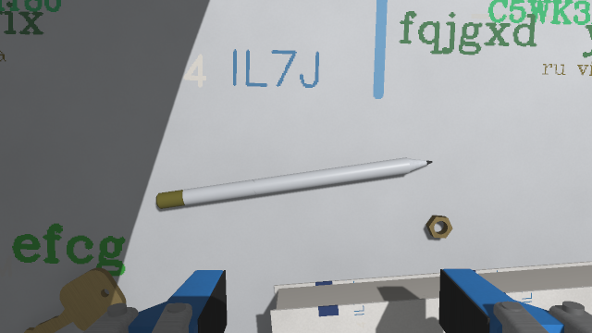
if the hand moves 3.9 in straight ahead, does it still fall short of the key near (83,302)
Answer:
no
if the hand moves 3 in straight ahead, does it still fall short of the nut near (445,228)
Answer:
no
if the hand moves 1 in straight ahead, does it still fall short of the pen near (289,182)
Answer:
yes
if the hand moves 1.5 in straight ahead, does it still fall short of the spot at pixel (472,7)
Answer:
yes
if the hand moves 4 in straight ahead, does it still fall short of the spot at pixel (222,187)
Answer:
no
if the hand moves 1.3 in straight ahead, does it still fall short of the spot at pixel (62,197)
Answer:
yes
